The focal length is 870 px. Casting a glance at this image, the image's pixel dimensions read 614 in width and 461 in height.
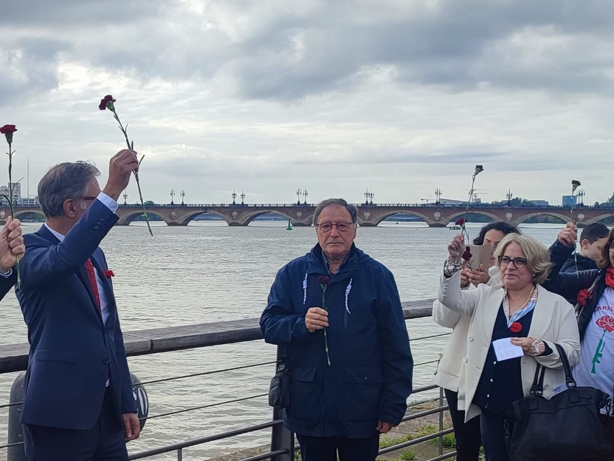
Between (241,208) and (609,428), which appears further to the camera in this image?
(241,208)

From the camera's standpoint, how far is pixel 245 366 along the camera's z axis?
464cm

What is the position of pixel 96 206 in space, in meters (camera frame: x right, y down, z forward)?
(-0.78, -0.09, 3.22)

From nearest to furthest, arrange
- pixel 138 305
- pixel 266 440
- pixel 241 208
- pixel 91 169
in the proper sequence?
pixel 91 169 → pixel 266 440 → pixel 138 305 → pixel 241 208

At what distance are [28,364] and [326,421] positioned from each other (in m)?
1.42

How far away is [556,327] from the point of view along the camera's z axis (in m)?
4.45

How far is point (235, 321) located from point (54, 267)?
1572 millimetres

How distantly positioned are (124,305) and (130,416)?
23026 millimetres

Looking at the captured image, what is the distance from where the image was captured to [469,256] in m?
4.46

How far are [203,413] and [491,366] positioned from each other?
6.66m

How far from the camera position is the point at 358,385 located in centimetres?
410

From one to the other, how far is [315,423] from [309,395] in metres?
0.13

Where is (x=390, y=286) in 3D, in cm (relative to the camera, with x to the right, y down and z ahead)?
(41, 28, 427)

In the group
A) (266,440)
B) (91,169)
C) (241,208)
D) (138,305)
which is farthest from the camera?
(241,208)

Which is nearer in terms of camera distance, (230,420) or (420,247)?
(230,420)

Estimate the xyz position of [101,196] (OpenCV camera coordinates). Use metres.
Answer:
(-0.76, -0.13, 3.25)

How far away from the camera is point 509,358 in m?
4.41

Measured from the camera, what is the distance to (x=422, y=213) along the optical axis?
47.1 m

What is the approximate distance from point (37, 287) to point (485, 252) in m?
3.09

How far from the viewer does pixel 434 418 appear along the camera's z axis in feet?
27.4

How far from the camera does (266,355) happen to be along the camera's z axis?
1338 centimetres

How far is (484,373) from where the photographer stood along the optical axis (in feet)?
14.9
